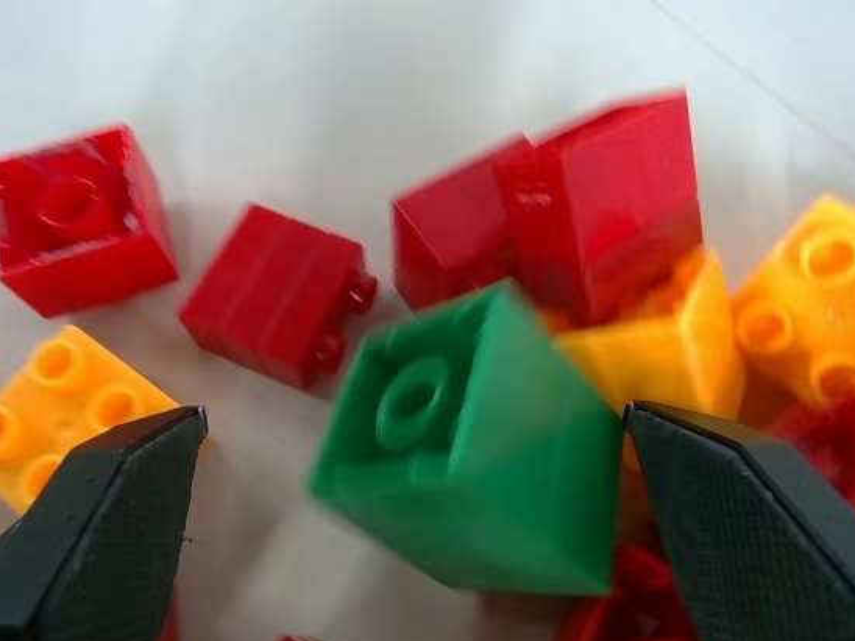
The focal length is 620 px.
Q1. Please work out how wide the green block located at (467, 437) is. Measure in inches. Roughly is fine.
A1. Something like 2 inches.

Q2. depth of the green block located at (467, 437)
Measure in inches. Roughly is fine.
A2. Looks like 3 inches.

